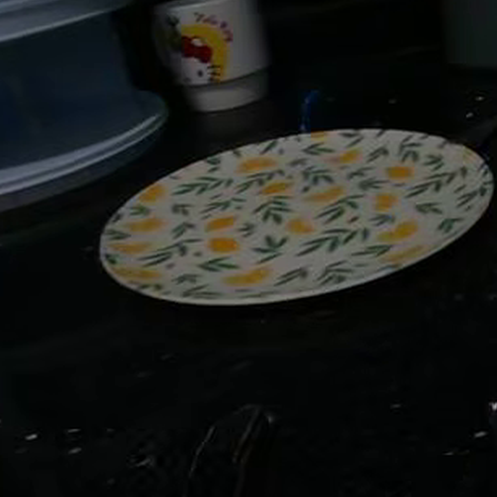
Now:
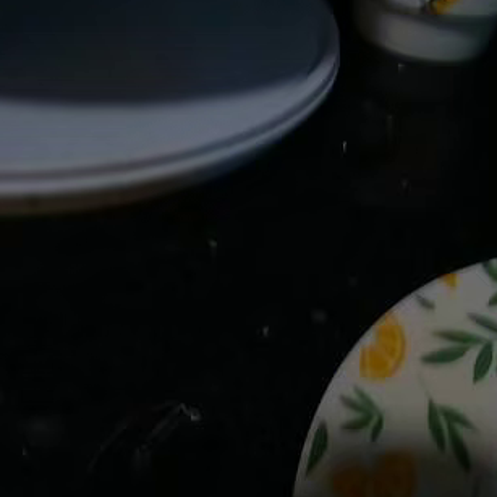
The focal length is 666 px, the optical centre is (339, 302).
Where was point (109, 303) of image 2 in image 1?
[49, 220]
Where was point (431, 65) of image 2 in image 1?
[231, 109]
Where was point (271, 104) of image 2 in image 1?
[122, 138]
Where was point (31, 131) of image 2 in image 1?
[12, 175]
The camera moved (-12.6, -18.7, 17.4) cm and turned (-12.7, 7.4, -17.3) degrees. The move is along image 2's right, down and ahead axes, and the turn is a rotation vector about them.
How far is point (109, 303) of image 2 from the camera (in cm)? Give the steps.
Same point in image 1: (49, 220)
Lens distortion: small
Corrected for the turn = (49, 220) rotated by (12.7, -7.4, 17.3) degrees = (-17, -57)
Disparity in y = -57 - 303 = -360 px
Pixels from centre = -57 - 302 = -359 px
Depth = (focal length * move down - pixels from centre * move ahead) / disparity = (666 * (-18.7) - (-359) * 17.4) / (-360) = (-12454.2 - (-6246.6)) / (-360) = -6207.6 / (-360) = 17.2 cm
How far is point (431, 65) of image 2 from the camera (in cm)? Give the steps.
Same point in image 1: (231, 109)
Lens distortion: small
Corrected for the turn = (231, 109) rotated by (12.7, -7.4, 17.3) degrees = (221, -112)
Disparity in x = 221 - 431 = -210 px
Pixels from centre = 221 - 339 = -118 px
Depth = (focal length * move right - pixels from centre * move ahead) / disparity = (666 * (-12.6) - (-118) * 17.4) / (-210) = (-8391.6 - (-2053.2)) / (-210) = -6338.4 / (-210) = 30.2 cm
